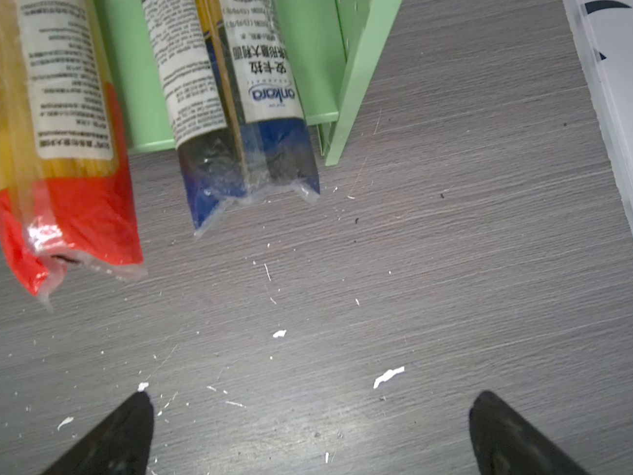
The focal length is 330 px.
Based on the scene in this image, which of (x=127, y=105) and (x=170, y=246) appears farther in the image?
(x=170, y=246)

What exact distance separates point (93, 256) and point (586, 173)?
444 millimetres

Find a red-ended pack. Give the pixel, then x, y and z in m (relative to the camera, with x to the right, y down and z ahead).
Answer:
[55,128], at (-0.135, -0.053, 0.166)

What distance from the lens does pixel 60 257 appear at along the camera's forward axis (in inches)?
6.72

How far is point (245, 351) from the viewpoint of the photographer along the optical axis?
0.32 m

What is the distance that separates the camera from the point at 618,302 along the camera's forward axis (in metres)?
0.34

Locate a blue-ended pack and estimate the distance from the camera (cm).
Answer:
[232, 92], 17.8 cm

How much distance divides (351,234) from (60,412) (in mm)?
316

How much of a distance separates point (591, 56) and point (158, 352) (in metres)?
0.60

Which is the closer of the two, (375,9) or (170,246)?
(375,9)

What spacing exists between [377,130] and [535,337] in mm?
252

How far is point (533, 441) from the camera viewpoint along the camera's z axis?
0.07m

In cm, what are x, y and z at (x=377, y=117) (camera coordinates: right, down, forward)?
(6.3, -11.9, 34.1)

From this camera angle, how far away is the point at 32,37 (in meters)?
0.17

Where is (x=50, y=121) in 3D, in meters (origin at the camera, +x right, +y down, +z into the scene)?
(-0.138, -0.057, 0.166)

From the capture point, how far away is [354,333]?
32.6 cm

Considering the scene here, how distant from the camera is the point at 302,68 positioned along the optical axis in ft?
0.69

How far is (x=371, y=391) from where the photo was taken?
322 mm

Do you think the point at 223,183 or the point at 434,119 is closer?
the point at 223,183
